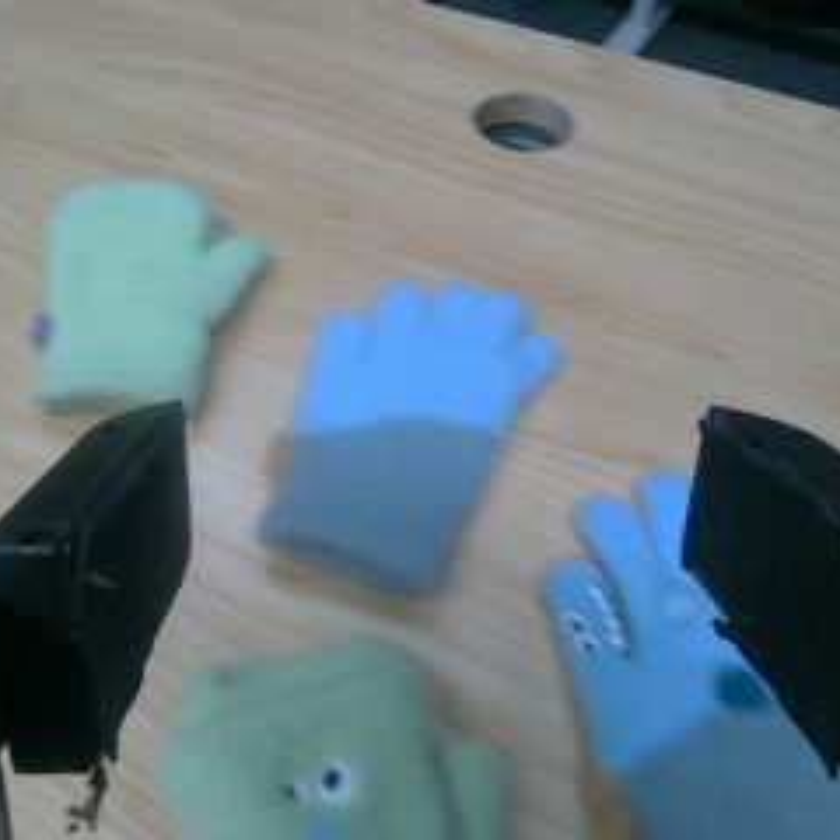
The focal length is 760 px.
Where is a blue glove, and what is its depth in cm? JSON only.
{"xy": [428, 372], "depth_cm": 27.0}
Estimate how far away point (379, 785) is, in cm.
18.1
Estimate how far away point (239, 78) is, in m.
0.40
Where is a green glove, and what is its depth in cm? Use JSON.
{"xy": [148, 274], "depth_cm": 28.6}
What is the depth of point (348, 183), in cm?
34.7
